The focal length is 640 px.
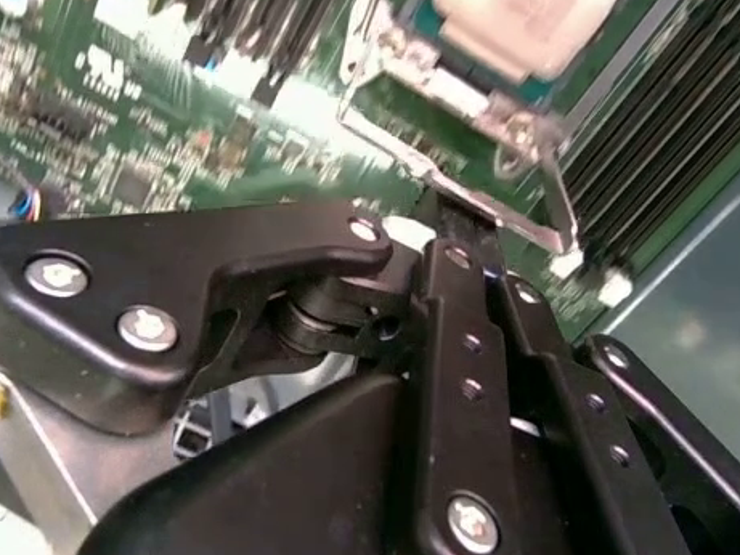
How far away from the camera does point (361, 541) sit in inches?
2.52

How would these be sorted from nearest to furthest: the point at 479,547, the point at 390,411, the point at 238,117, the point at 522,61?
the point at 479,547 < the point at 390,411 < the point at 522,61 < the point at 238,117

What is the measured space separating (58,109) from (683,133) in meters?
0.193

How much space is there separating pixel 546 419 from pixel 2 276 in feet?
0.239

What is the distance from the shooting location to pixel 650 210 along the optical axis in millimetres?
201

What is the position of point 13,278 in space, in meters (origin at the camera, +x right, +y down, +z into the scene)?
(-0.037, 0.000, 0.068)

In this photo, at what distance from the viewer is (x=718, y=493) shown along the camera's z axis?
3.78 inches

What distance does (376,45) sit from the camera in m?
0.179

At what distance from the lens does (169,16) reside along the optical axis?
0.542ft

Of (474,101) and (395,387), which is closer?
(395,387)

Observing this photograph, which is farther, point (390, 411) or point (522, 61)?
point (522, 61)

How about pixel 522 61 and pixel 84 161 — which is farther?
pixel 84 161

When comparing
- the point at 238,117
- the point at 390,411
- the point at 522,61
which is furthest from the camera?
the point at 238,117

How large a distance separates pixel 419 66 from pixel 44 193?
0.133m

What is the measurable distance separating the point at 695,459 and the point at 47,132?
0.203 meters

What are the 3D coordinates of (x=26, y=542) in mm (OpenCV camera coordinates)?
(-98, 76, 187)

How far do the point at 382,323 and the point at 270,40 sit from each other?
0.106 metres

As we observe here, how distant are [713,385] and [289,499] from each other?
0.476ft

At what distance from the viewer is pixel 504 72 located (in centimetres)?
17.8

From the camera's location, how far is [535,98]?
0.183 metres

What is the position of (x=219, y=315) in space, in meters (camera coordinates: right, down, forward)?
(-0.022, 0.006, 0.097)

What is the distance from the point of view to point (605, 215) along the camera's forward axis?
20.3 cm

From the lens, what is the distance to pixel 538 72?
176mm
